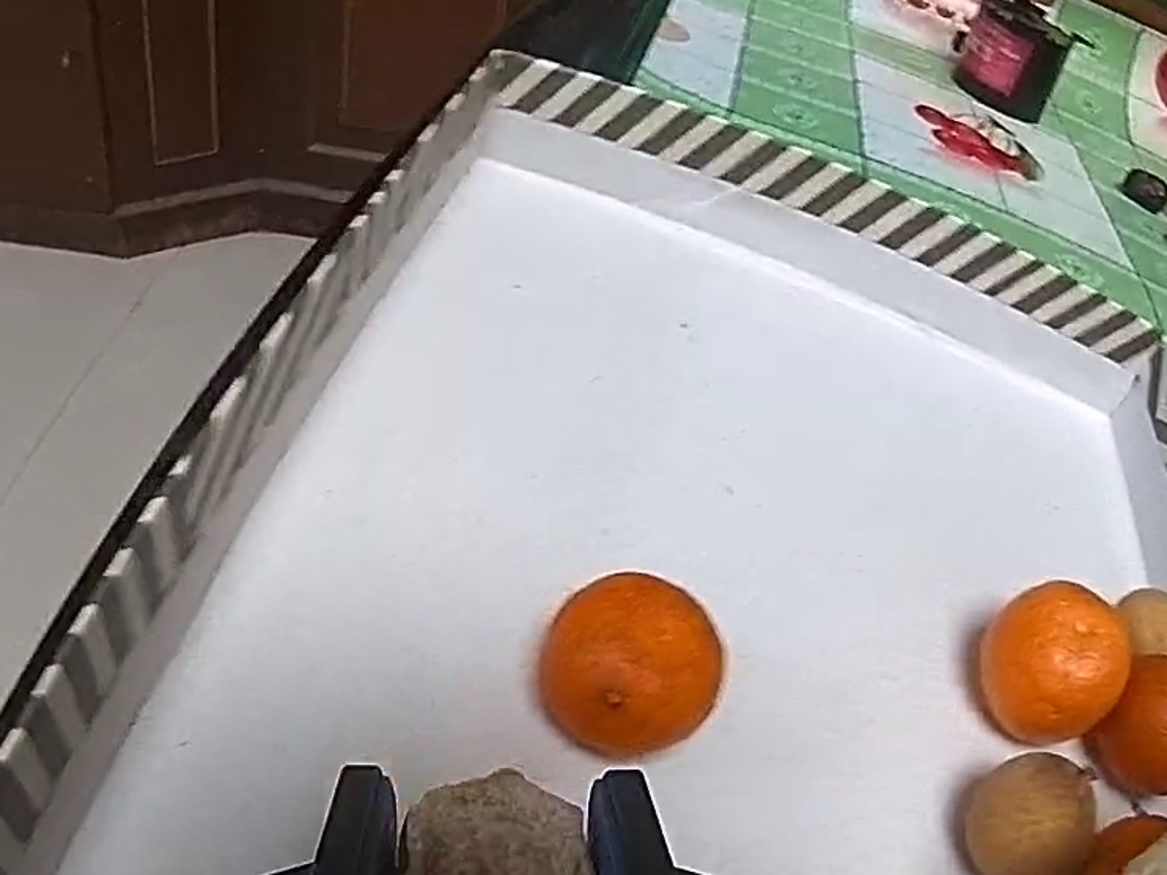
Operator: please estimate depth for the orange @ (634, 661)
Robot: Roughly 15.1 cm.
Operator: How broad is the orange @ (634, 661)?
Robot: Around 3.0 cm across.
